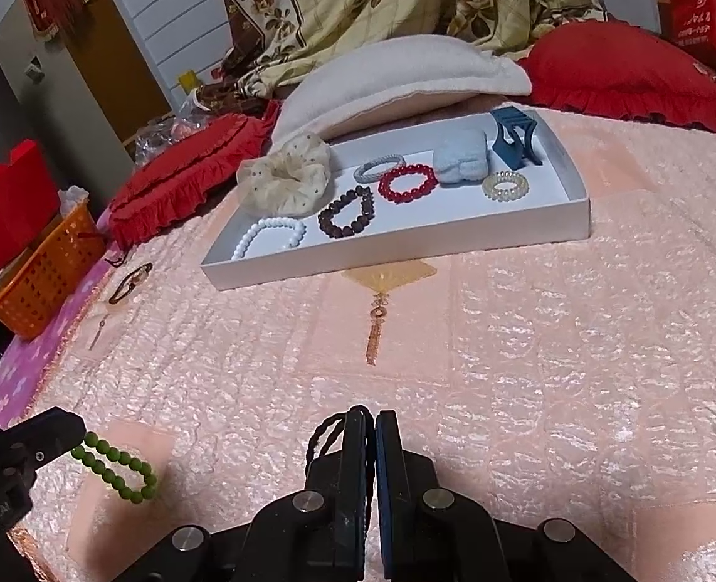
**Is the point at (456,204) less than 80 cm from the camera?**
Yes.

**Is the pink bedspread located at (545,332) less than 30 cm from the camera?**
Yes.

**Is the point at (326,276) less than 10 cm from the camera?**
No.

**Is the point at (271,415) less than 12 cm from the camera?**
No.

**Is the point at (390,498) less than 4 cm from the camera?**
No.

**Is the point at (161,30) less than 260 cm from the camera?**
Yes.

